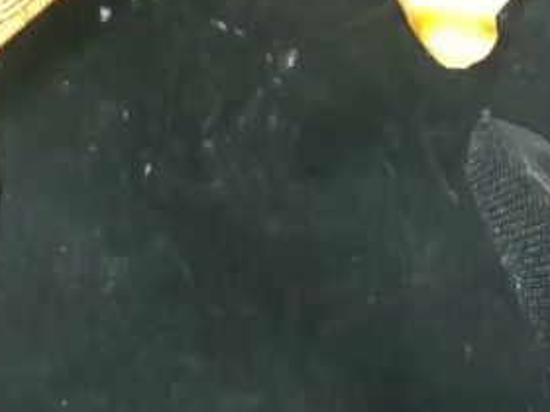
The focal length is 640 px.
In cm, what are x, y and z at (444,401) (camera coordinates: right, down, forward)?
(6.3, 7.3, 25.6)

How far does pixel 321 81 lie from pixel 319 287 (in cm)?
8.9

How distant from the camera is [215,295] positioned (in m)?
0.26

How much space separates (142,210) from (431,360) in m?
0.13

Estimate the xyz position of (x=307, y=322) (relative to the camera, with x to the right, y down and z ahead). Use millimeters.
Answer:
(12, 46, 261)

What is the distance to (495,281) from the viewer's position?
26.5 centimetres

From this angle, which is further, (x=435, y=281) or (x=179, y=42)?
(x=179, y=42)

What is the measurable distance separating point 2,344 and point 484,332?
194 mm

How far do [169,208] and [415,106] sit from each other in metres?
0.11

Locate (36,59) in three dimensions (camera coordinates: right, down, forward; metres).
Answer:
(-0.113, -0.069, 0.284)

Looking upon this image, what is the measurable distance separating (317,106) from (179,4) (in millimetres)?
81

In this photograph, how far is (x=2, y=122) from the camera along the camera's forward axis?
278 mm

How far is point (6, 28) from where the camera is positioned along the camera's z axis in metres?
0.28

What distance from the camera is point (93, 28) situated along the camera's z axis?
287 millimetres

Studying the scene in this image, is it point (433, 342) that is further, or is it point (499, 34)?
point (499, 34)

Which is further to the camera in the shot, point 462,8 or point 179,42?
point 179,42

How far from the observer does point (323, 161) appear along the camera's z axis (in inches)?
10.81

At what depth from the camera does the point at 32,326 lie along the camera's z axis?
0.26 m

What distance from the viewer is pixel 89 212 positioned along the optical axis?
0.27 m

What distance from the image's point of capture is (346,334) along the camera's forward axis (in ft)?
0.85

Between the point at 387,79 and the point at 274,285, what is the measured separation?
10.2 cm
